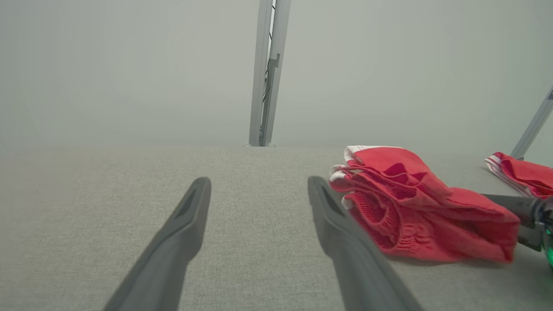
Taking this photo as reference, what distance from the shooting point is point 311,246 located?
9.35 inches

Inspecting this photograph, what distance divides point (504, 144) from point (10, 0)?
1.527 m

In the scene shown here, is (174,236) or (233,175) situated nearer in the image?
(174,236)

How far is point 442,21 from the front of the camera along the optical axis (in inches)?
27.09

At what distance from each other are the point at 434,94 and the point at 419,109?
6.1cm

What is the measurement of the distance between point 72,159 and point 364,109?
73.1 cm

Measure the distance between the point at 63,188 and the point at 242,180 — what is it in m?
0.216

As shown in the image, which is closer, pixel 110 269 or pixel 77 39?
pixel 110 269

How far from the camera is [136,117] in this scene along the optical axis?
640mm

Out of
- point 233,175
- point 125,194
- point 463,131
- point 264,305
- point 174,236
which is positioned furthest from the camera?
point 463,131

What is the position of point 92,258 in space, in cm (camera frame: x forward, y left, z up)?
(19.5, 15.8, -8.8)

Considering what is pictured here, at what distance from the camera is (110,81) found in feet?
1.926

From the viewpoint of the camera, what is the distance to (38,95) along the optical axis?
1.845ft

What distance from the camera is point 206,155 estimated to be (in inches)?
15.21

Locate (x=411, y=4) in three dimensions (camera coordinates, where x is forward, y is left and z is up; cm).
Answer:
(65.4, -34.8, 39.1)

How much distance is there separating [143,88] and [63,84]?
0.188 metres

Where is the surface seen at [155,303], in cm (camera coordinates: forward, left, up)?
(5.0, 2.7, -3.3)

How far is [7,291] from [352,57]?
77.0cm

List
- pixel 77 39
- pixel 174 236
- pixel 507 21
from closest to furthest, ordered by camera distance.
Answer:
1. pixel 174 236
2. pixel 77 39
3. pixel 507 21

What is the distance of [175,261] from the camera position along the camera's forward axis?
0.062 meters

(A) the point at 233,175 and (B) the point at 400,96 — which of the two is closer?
(A) the point at 233,175

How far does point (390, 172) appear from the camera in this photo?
25.7 cm

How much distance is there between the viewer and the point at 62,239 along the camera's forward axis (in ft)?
0.680
